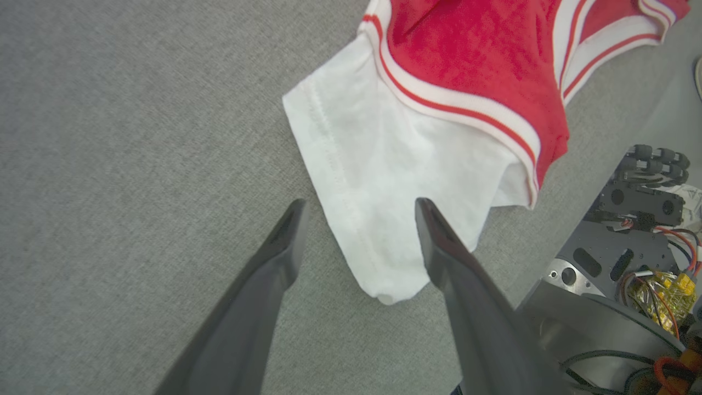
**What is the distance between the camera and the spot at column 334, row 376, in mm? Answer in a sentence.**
The camera sees the spot at column 334, row 376 at a depth of 155 mm.

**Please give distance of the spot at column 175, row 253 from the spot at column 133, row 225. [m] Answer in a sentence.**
The segment joining the spot at column 175, row 253 and the spot at column 133, row 225 has a length of 0.025 m.

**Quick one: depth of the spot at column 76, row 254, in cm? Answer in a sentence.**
The camera sees the spot at column 76, row 254 at a depth of 13.0 cm.

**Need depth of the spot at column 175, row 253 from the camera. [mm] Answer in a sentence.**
The spot at column 175, row 253 has a depth from the camera of 136 mm.

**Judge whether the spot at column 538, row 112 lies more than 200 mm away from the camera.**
No.

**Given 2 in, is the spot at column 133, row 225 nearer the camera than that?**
No.

